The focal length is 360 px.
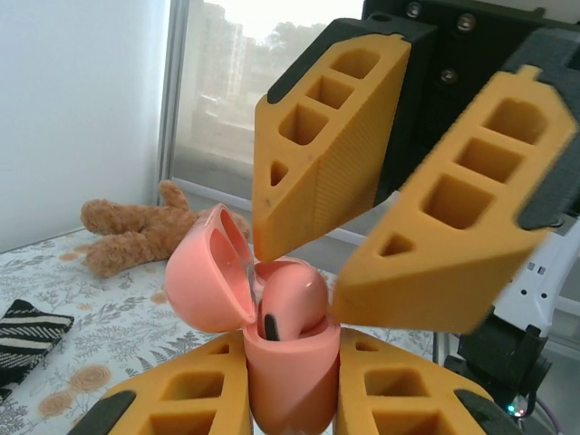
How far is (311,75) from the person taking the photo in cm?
9.5

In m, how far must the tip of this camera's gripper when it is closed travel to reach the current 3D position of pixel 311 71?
0.075

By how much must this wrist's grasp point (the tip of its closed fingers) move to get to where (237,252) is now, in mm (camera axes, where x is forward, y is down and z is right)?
(0, -26, -15)

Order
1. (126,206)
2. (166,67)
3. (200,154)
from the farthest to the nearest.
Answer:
1. (200,154)
2. (166,67)
3. (126,206)

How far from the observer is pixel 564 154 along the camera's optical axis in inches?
2.61

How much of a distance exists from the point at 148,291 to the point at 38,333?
17.1 centimetres

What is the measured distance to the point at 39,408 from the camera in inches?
14.03

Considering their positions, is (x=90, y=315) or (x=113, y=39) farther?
(x=113, y=39)

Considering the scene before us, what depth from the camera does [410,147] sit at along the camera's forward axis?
5.20 inches

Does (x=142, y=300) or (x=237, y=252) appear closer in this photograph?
(x=237, y=252)

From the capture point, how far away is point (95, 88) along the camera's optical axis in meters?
0.733

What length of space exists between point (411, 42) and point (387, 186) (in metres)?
0.053

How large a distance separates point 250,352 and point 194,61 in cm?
95.1

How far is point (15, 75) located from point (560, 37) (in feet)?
2.473

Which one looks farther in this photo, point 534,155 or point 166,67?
point 166,67

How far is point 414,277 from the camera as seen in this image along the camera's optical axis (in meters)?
0.063

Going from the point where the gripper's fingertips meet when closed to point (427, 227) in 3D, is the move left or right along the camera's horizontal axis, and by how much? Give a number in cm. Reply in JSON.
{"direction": "right", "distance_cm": 2.4}

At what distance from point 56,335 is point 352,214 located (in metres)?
0.456

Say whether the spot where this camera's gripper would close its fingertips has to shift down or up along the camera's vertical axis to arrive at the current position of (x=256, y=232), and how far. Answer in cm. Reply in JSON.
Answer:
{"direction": "up", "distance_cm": 3.2}

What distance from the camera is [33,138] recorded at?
2.128ft

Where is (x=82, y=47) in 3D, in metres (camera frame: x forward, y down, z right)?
(0.681, -0.328, -0.394)

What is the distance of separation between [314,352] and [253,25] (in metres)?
0.895

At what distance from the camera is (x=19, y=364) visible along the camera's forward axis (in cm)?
38.4

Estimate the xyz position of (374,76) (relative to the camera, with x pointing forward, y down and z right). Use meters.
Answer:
(0.091, -0.036, 0.023)

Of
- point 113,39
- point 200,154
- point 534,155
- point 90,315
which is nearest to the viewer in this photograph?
point 534,155

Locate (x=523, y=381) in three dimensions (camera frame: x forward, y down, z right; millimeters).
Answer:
(386, 179, 259)

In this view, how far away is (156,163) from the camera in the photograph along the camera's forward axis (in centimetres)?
94.1
